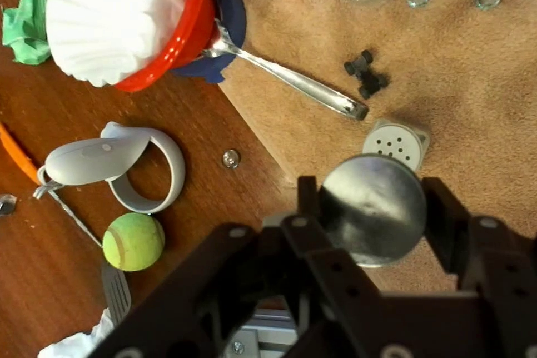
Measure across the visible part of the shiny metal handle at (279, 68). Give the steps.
Actual span ≈ 15.3 cm
Edge pixels: (216, 42), (361, 102)
Span in pixels = √((361 - 216)² + (102 - 42)²) = 157 px
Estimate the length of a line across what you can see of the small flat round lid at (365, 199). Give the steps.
Actual span ≈ 4.4 cm
Edge pixels: (334, 168), (413, 248)
Span in pixels = √((413 - 334)² + (248 - 168)²) = 112 px
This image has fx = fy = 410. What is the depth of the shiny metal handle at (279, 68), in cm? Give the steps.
Depth = focal length × actual span / span in pixels = 410 × 15.3 / 157 = 40.0 cm
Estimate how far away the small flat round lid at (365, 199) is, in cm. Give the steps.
Depth = focal length × actual span / span in pixels = 410 × 4.4 / 112 = 16.1 cm
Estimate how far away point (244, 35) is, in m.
0.416
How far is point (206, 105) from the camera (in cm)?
44.4
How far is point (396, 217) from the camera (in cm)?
16.1
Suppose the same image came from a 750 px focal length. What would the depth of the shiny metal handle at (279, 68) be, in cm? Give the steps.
Depth = focal length × actual span / span in pixels = 750 × 15.3 / 157 = 73.1 cm
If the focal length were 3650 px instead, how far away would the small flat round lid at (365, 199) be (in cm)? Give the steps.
Depth = focal length × actual span / span in pixels = 3650 × 4.4 / 112 = 143.4 cm
